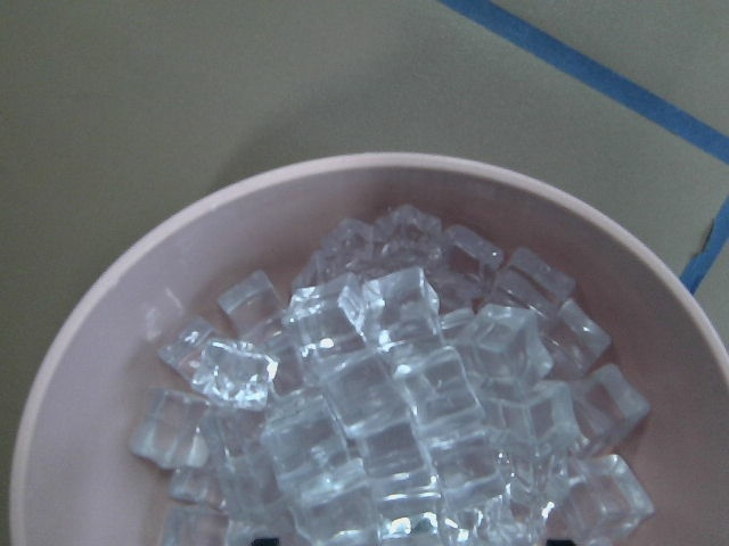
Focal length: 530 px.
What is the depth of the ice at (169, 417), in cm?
18.3
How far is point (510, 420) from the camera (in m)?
0.177
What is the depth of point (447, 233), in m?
0.183
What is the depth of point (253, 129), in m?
0.223
